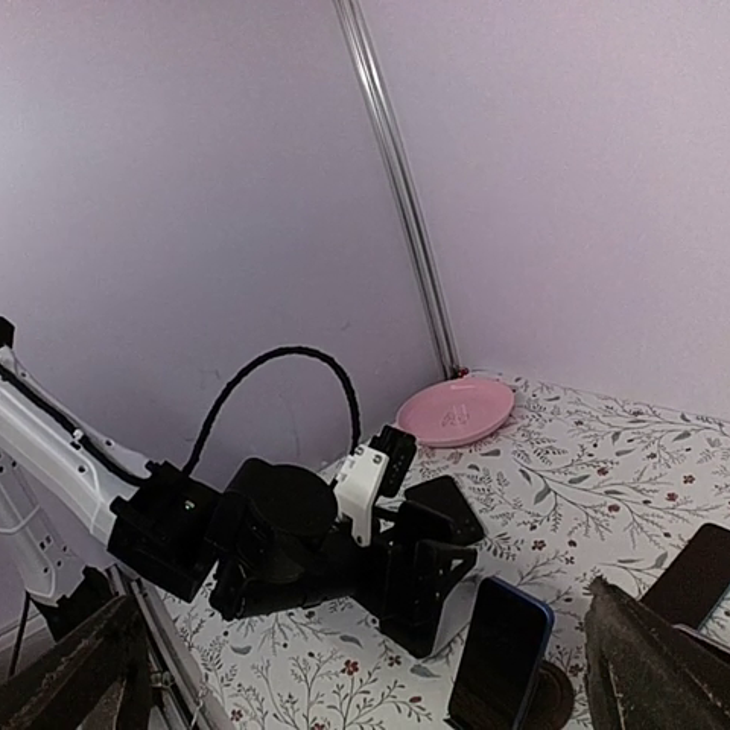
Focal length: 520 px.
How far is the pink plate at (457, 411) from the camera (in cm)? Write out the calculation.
Physical size ≈ 19.6 cm
Edge pixels: (397, 421), (513, 405)
Size in pixels = √((513 − 397)² + (421 − 405)²) = 117 px
Depth = focal length × physical size / size in pixels = 520 × 19.6 / 117 = 87.1 cm
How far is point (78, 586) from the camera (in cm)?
46.1
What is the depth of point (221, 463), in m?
0.82
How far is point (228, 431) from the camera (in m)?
0.82
